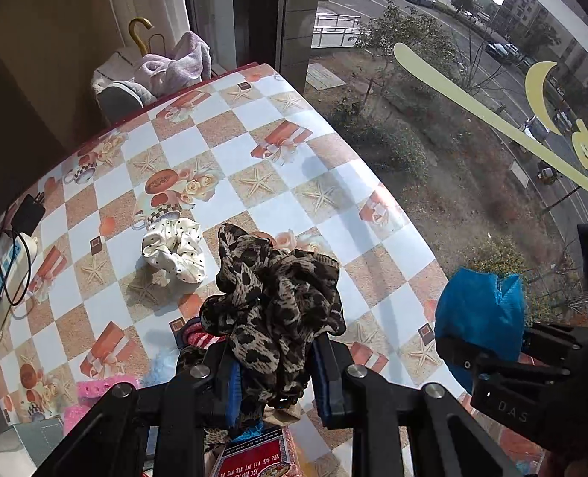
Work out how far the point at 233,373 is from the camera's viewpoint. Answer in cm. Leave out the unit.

7.6

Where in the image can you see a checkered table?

317,186

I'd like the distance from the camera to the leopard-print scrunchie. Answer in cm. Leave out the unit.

8.8

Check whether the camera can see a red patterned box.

yes

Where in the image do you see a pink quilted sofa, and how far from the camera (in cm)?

not found

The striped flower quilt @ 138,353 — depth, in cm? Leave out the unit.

not in view

